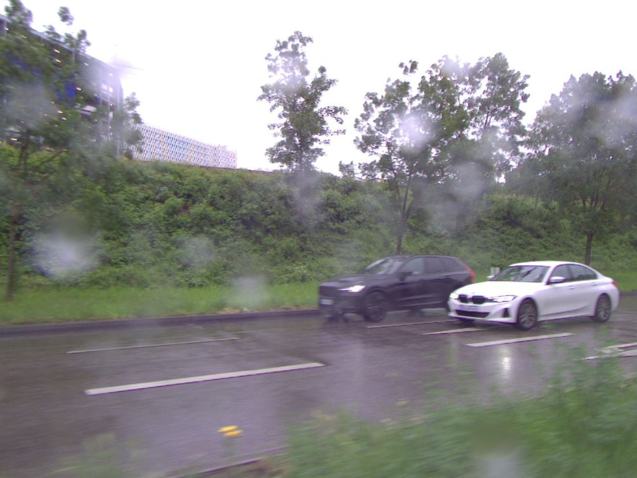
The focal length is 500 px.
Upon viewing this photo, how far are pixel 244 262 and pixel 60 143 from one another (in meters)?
9.89

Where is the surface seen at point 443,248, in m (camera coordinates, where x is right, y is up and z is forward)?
(7.44, -0.54, 29.74)

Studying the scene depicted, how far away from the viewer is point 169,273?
19103 mm

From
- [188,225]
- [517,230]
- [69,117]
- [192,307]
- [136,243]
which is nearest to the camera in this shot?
[192,307]

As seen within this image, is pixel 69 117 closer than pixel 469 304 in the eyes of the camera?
No

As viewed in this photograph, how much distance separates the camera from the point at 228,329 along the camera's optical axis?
13297 mm

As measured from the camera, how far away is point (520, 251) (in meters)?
32.8

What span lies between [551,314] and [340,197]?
20.7 metres

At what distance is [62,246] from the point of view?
19.1 m

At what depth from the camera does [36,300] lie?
1367 cm

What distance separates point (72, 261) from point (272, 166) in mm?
15876

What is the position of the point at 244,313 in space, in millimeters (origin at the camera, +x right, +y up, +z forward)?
(-1963, -1881, 13066)

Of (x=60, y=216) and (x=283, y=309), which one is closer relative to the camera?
(x=283, y=309)

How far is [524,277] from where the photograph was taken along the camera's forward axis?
11.5 meters

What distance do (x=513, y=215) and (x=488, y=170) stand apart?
19582 mm

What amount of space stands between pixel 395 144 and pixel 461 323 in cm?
878

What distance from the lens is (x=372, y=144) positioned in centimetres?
1918

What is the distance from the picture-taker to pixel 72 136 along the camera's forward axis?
1214cm

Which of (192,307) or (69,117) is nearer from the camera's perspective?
(192,307)

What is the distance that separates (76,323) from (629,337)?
1088cm

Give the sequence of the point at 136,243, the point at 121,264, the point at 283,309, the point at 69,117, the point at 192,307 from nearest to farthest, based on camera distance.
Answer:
the point at 192,307, the point at 283,309, the point at 69,117, the point at 121,264, the point at 136,243

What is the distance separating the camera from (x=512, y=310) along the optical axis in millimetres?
10855

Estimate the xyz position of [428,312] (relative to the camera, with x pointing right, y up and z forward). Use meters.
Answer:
(2.87, -1.85, 13.00)
